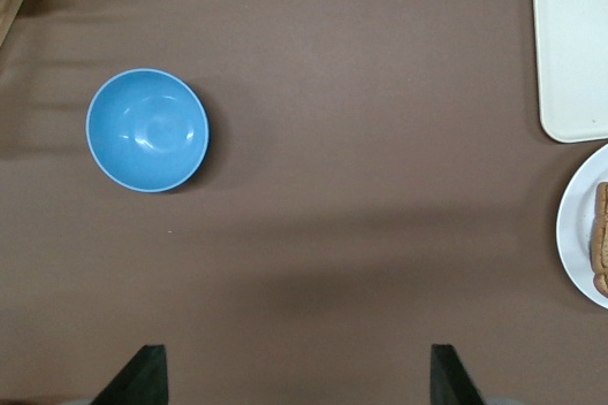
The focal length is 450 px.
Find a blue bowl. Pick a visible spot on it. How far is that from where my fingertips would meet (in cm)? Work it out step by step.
Where the fingertips would meet: at (300, 354), depth ≈ 16.4 cm
Blue bowl: at (146, 120), depth ≈ 52.0 cm
Ahead = object depth - fingertip depth = 52.0 - 16.4 = 35.6 cm
Right of the fingertips ≈ -20.2 cm
Down from the fingertips ≈ -13.9 cm
Total distance = √(ahead² + right² + down²) = √(35.6² + (-20.2)² + (-13.9)²) = 43.2 cm
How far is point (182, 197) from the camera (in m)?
0.544
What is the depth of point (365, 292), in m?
0.556
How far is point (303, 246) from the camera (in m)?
0.550
